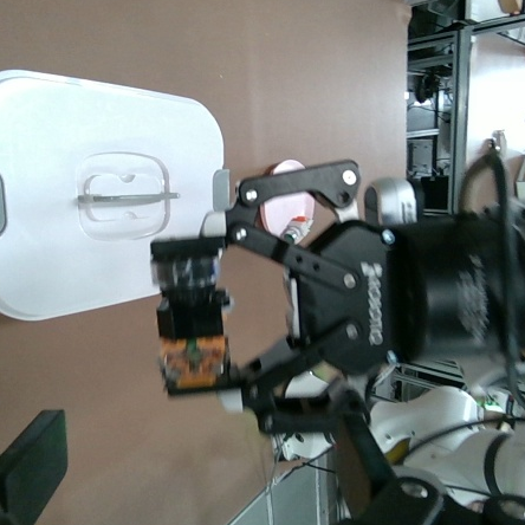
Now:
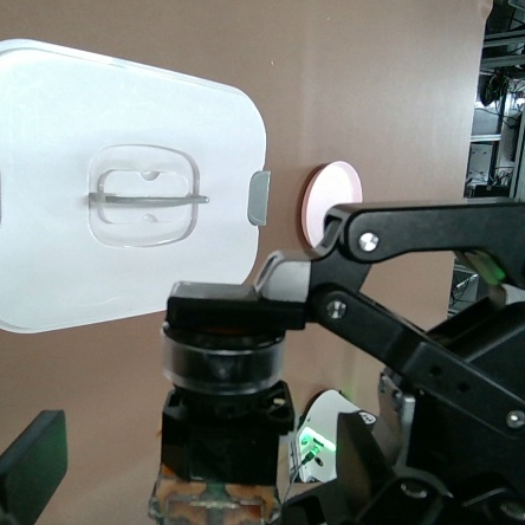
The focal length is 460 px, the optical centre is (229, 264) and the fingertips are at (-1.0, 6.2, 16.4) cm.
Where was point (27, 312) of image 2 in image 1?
[34, 301]
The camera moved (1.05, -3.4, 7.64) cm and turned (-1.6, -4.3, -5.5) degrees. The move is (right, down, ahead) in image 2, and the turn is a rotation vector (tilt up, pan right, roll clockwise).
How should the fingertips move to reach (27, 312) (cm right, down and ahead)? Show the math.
Match in image 1: (34, 301)
Lens distortion: small
Without the rotation = (34, 301) rotated by (1.6, 4.3, 5.5) degrees = (72, 271)
Parallax in x = 72 - 27 = 45 px
Pixels from centre = 72 - 229 = -157 px
Depth = (focal length * move right - pixels from centre * move ahead) / parallax = (460 * 1.05 - (-157) * 7.64) / 45 = (483 - (-1199.48)) / 45 = 1682.48 / 45 = 37.4 cm
Right of the camera: about -16.5 cm
Down from the camera: about 4.0 cm
Offset = (right, down, depth) - fingertips = (-16.5, 4.0, 37.4) - (-1.0, 6.2, 16.4) = (-15.5, -2.2, 21.0) cm
Would closing now pinch that exact spot? no
